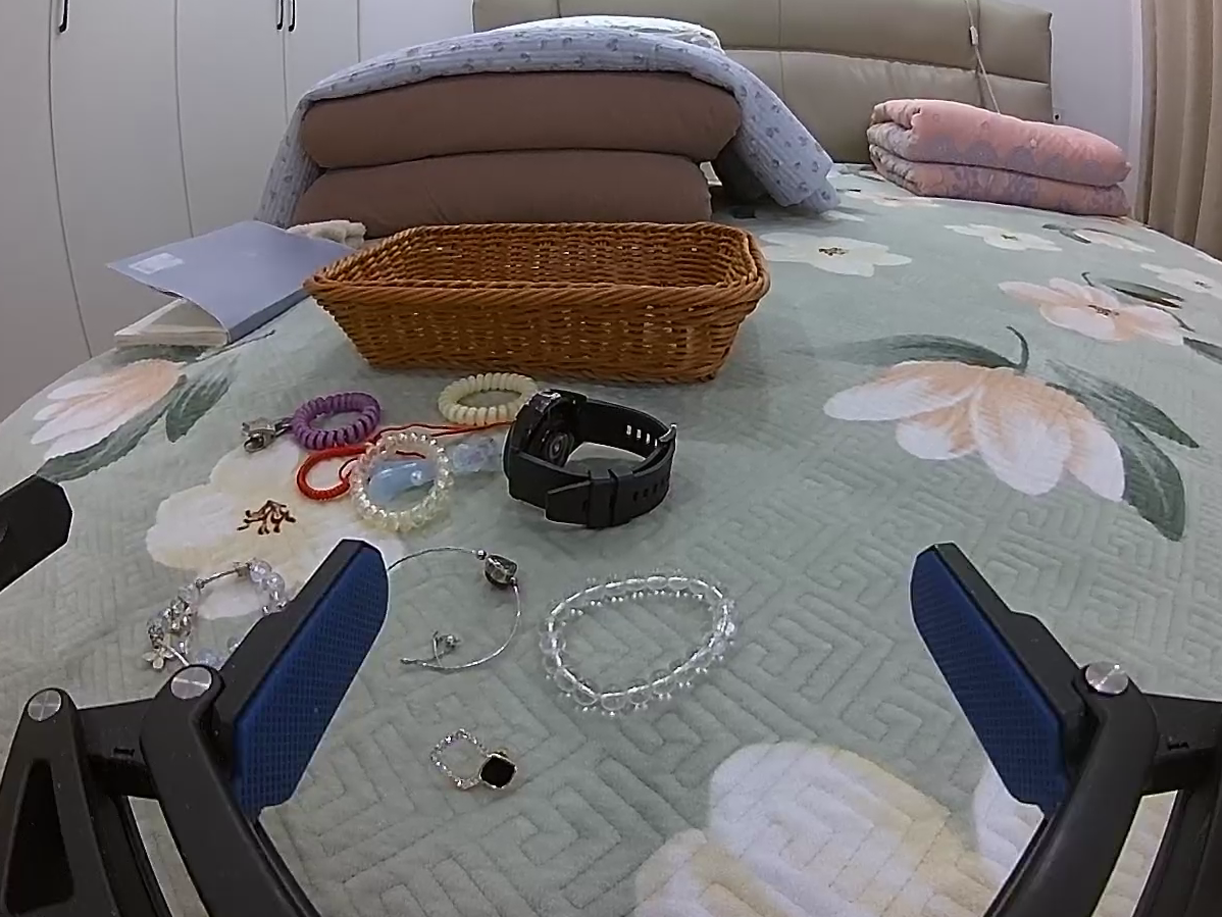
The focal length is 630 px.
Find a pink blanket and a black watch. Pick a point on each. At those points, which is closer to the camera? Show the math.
Pink blanket: at (920, 132), depth: about 122.1 cm
Black watch: at (552, 426), depth: about 26.3 cm
Depths: 26.3 < 122.1
Closer to the camera: black watch
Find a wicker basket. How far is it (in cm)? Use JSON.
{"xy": [597, 302], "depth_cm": 32.4}
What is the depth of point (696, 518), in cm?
24.9
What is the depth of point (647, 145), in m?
0.810
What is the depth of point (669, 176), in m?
0.804
